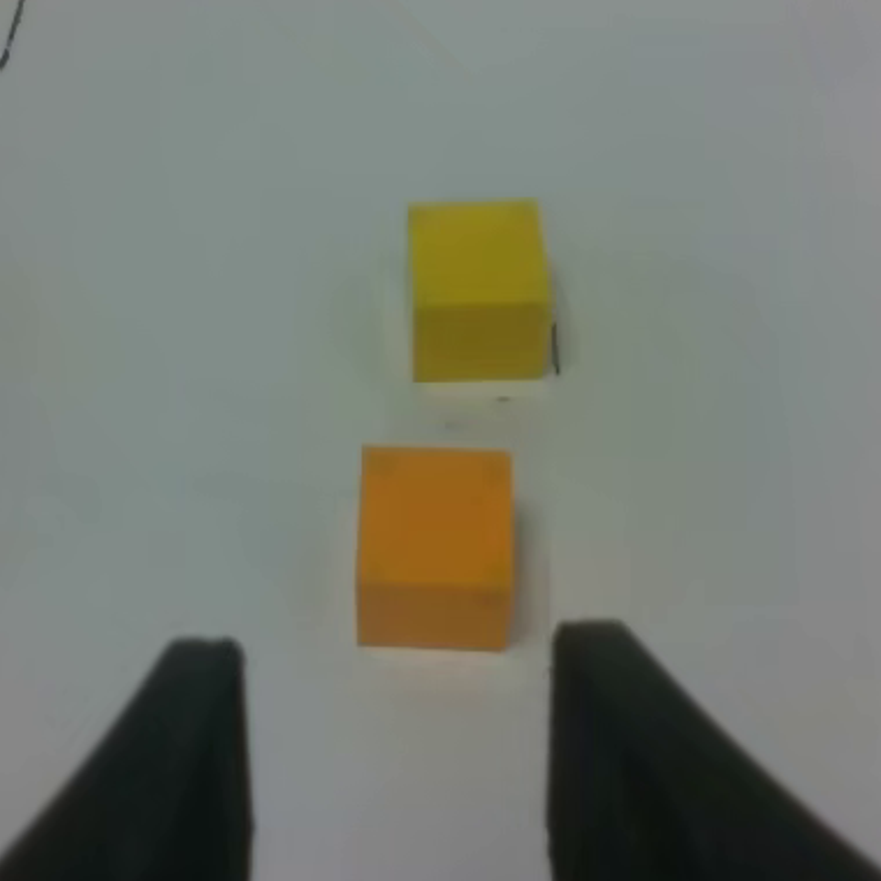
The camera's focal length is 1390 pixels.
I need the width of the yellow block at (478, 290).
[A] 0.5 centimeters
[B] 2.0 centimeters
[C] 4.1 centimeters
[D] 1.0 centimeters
C
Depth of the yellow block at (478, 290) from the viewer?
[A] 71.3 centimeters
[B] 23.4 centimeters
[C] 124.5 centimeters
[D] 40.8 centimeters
D
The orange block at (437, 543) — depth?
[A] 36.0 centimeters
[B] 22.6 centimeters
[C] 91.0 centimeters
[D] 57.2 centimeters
A
